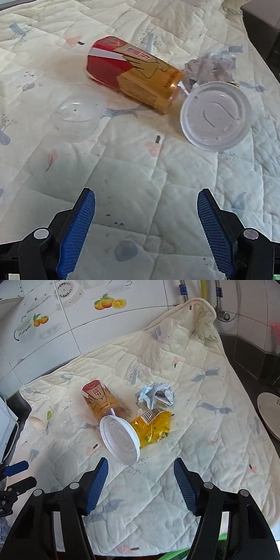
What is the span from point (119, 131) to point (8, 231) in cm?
17.5

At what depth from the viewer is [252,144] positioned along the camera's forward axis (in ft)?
0.96

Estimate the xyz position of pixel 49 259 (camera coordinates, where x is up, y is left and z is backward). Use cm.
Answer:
(-4.5, 3.5, -6.5)

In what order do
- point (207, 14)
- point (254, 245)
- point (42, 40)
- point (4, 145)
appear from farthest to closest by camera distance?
point (207, 14) > point (42, 40) > point (4, 145) > point (254, 245)

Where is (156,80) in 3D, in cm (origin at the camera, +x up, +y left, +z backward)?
(7.7, -2.1, -25.9)

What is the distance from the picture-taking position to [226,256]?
0.224 ft

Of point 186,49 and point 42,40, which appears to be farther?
point 186,49

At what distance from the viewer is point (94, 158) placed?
0.759 ft

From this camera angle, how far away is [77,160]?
22.5 cm

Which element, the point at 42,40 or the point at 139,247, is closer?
the point at 139,247

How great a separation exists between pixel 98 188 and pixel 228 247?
0.531 ft

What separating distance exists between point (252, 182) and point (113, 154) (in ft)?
0.61

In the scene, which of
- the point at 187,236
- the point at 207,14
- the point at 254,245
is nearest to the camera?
the point at 254,245

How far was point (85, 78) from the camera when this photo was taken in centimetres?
31.6

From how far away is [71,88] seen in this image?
0.971ft

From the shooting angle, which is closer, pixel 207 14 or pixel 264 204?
pixel 264 204

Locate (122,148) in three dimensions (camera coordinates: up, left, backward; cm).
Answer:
(-1.0, 2.1, -24.6)

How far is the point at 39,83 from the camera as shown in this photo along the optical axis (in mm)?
293

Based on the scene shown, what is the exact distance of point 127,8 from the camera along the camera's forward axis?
37.0cm

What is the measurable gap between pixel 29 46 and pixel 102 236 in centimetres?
33.4

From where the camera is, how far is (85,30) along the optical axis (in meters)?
0.35

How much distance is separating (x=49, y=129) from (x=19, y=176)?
72mm

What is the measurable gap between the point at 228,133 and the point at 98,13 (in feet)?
1.07
